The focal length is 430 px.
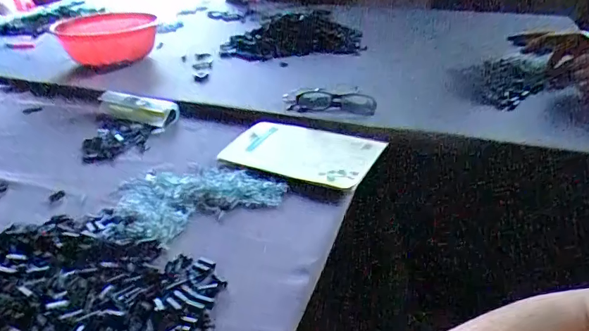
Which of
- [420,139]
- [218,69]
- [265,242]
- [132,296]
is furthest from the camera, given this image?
[218,69]

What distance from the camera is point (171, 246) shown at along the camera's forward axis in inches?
18.19

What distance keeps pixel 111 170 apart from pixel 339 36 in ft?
2.542

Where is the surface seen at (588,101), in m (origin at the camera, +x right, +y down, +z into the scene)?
(0.488, -0.107, 0.706)

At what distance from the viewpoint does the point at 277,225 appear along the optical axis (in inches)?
19.16

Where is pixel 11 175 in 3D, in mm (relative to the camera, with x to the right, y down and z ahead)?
(-413, 14, 620)

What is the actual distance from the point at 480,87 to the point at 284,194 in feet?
1.891

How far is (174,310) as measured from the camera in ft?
1.242

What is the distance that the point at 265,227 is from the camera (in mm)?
488

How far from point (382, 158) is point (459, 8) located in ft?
0.760

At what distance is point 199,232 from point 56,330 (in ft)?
0.556

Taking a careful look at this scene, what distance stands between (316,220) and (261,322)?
0.147m

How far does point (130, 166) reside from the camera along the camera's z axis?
0.620 metres

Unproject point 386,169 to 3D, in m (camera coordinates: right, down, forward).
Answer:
(0.130, 0.005, 0.601)

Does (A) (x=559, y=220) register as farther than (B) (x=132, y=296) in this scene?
Yes

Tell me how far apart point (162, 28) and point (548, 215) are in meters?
1.076

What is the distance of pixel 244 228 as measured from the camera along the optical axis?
492mm

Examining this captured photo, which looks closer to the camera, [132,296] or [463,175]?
[132,296]

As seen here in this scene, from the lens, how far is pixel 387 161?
0.607m

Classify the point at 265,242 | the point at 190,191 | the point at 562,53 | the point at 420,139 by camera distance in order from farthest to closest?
the point at 562,53
the point at 420,139
the point at 190,191
the point at 265,242

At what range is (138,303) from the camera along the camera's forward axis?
0.388 meters

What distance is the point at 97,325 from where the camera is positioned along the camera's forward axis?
36.6cm
